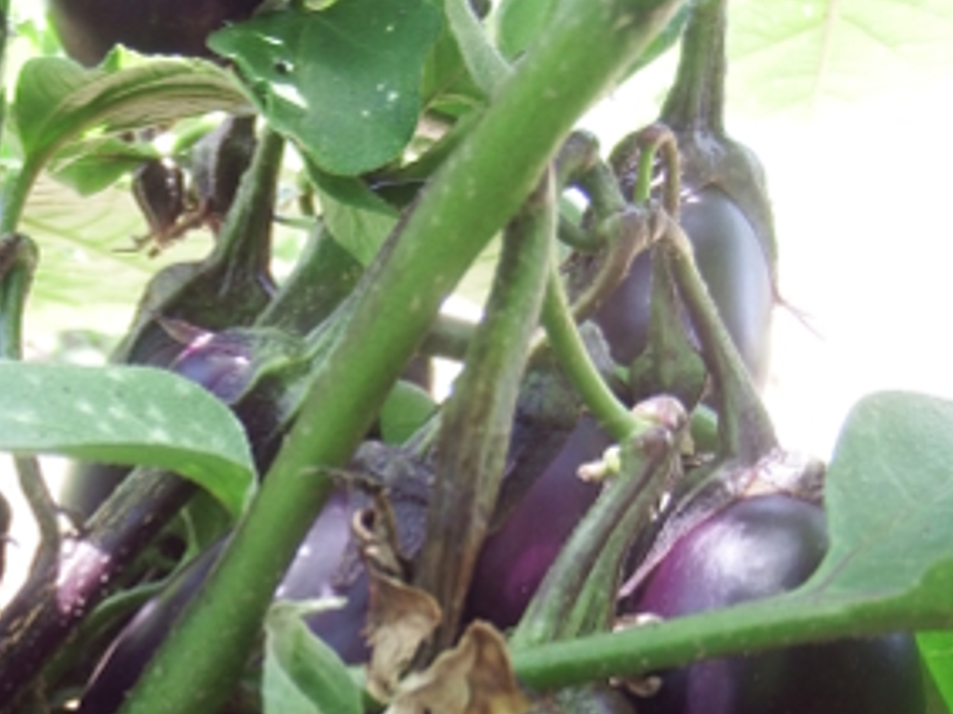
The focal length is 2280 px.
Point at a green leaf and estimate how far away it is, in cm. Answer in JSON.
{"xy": [35, 412], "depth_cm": 40.7}
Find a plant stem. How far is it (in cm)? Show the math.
Location: (486, 412)
Edge pixels: (436, 648), (547, 173)
Apparent size = √((547 − 436)² + (648 − 173)²) = 488 px
Physical size ≈ 10.2 cm
Depth = focal length × physical size / apparent size = 2280 × 10.2 / 488 = 47.7 cm
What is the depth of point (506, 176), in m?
0.446
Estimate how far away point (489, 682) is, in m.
0.437
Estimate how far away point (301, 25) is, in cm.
54.6
